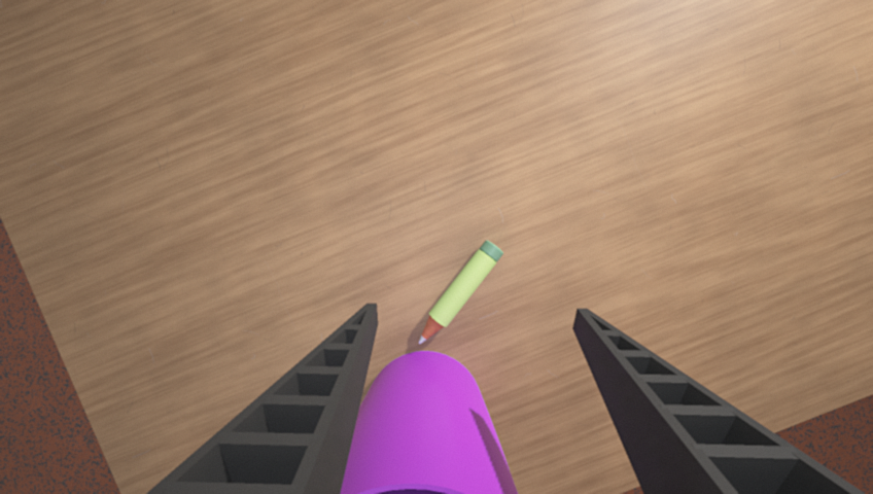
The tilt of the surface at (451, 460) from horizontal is 89°.
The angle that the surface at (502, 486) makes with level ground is 89°.
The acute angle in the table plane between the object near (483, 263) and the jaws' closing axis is 53°.
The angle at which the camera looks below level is 88°.
